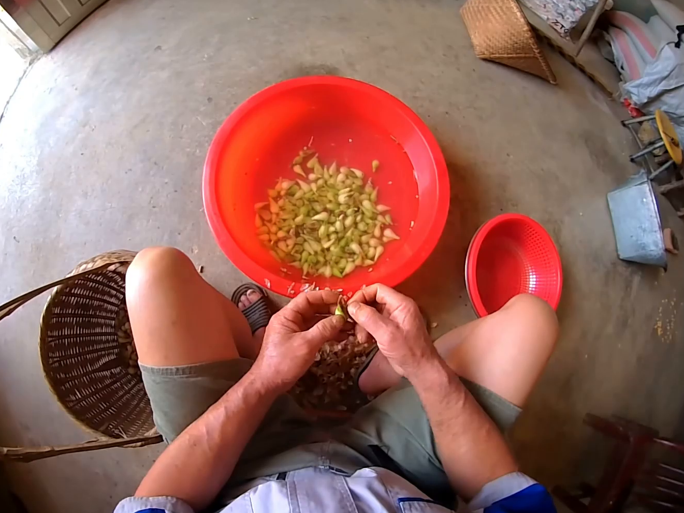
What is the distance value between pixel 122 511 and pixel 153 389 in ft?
0.549

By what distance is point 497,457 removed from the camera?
0.964 feet

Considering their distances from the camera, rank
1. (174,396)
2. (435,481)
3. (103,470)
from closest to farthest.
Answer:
(174,396) → (435,481) → (103,470)

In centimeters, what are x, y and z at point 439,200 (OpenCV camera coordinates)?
(23.7, -13.8, 74.1)

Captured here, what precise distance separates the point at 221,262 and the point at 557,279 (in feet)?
3.166

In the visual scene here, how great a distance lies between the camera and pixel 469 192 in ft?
3.012

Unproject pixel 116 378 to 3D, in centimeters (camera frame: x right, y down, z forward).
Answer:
(-61.7, 32.8, 66.8)

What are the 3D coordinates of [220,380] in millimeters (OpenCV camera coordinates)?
(-152, 156, 360)

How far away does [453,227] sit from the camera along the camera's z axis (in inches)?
35.41

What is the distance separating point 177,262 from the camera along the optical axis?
366 mm

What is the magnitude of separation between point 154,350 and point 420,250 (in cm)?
58.1

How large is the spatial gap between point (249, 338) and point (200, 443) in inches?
7.93

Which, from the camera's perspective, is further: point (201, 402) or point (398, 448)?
point (398, 448)

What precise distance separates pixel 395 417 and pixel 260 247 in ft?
1.710

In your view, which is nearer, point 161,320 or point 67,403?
point 161,320

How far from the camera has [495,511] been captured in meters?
0.221

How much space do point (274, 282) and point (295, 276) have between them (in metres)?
0.109

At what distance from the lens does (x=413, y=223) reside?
812 millimetres

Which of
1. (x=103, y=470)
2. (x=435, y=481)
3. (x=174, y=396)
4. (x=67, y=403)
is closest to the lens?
(x=174, y=396)

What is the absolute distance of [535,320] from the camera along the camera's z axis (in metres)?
0.384

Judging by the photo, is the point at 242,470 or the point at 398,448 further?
the point at 398,448

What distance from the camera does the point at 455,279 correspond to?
875 mm

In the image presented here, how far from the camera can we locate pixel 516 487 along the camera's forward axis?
0.854 feet
